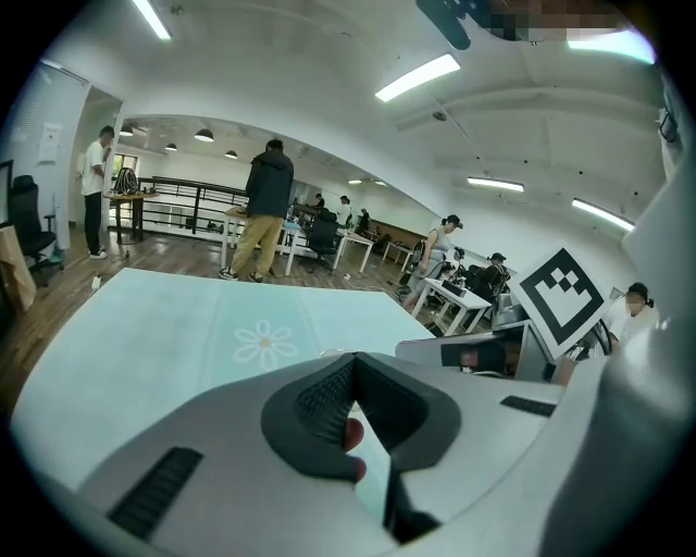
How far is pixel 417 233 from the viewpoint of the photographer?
15.963 ft

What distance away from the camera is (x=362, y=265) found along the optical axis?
347.9 centimetres

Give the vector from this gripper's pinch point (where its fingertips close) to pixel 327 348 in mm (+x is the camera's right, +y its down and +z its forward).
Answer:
(-65, 138, 300)

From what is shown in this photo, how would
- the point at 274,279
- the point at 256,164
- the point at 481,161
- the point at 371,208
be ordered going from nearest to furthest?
the point at 256,164
the point at 274,279
the point at 481,161
the point at 371,208

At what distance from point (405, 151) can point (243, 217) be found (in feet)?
11.580

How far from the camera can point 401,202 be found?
16.864ft

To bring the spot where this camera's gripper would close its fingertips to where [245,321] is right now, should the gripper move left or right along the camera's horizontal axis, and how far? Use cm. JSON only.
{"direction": "left", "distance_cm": 28.5}

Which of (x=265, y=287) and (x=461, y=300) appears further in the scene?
(x=461, y=300)

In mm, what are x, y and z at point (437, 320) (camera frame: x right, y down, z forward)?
(1318, 663, 2247)

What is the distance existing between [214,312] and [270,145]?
183.8 cm

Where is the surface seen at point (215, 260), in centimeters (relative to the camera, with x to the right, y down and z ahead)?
(-184.3, -21.6, 189.6)

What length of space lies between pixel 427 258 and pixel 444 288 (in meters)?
0.590

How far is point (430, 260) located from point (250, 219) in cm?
216.5

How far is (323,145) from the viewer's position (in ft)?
7.835

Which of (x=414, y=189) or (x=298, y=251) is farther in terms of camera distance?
(x=414, y=189)

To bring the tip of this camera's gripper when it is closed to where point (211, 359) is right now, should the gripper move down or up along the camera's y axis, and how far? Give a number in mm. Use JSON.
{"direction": "down", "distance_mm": 117}

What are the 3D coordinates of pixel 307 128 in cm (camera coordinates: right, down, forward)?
(-70.6, -245.7, 214.7)

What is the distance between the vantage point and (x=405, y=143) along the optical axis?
2.943m

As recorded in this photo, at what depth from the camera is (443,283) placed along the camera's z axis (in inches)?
62.21

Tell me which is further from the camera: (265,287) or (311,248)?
(311,248)

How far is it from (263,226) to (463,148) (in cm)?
386.5

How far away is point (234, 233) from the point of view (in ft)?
7.697

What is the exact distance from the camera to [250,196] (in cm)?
137.9

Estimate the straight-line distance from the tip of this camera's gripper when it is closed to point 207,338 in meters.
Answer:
0.385

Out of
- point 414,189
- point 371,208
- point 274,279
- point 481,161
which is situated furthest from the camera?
point 371,208

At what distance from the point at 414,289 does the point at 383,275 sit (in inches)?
61.41

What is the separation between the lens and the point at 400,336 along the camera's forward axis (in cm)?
55.8
